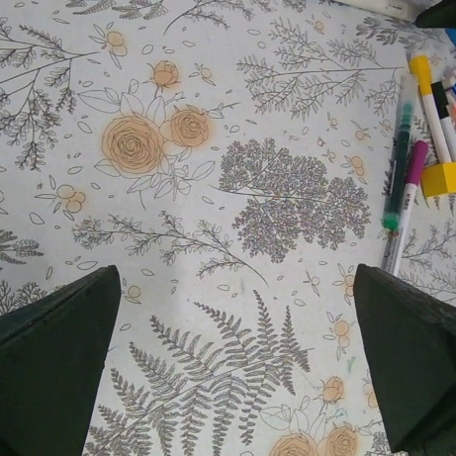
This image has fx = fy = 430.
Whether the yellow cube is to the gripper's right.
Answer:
Yes
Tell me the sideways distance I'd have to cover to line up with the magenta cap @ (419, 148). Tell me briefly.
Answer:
Best guess: 155 millimeters to the right.
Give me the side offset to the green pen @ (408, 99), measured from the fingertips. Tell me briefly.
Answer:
About 148 millimeters to the right, I think.
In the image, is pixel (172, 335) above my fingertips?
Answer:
No.
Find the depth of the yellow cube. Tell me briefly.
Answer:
The camera is 355 millimeters from the yellow cube.
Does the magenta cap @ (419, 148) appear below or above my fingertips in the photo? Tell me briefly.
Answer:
In the photo, the magenta cap @ (419, 148) is above the fingertips.
